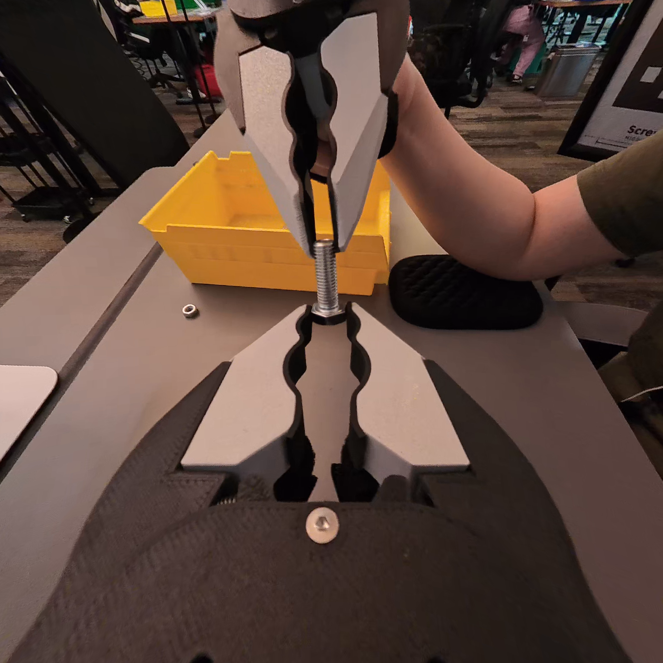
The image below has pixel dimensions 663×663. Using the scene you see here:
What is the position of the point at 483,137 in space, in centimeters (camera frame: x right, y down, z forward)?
(134.9, -172.4, 247.3)

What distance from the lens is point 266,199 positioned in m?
0.484

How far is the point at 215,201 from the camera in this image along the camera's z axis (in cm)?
46.3

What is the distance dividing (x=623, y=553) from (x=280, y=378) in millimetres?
302

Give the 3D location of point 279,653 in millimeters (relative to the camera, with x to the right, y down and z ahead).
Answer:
(-7, 43, 38)

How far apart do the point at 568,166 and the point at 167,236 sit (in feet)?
9.326

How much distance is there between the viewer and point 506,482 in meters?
0.060

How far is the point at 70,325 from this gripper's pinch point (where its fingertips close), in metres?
0.402

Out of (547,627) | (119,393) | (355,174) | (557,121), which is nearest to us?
(547,627)

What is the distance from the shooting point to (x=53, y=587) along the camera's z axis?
8.09 inches

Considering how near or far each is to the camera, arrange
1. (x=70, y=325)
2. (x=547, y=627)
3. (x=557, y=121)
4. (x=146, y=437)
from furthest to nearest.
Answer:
1. (x=557, y=121)
2. (x=70, y=325)
3. (x=146, y=437)
4. (x=547, y=627)

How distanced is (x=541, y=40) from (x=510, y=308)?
15.672 feet

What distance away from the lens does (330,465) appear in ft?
0.823

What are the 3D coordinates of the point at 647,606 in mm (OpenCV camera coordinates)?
(215, 187, 189)

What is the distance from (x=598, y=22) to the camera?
132.36 inches

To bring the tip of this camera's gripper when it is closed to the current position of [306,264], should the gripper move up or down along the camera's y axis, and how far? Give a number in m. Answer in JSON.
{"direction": "up", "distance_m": 0.068}

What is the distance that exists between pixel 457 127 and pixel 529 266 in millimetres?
3089

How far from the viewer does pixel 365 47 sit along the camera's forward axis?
0.387 ft

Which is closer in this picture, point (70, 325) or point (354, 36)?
point (354, 36)

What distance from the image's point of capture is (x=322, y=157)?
194 mm

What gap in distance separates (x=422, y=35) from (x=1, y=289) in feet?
8.720

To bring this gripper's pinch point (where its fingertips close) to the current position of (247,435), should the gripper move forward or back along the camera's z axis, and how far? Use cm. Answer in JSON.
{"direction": "back", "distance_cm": 8.2}

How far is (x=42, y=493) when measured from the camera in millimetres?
244

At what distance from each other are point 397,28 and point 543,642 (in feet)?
0.611

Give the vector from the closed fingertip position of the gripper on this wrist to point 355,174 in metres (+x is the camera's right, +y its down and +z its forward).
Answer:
(0.011, -0.050, -0.038)

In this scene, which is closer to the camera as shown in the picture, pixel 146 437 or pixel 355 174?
pixel 146 437
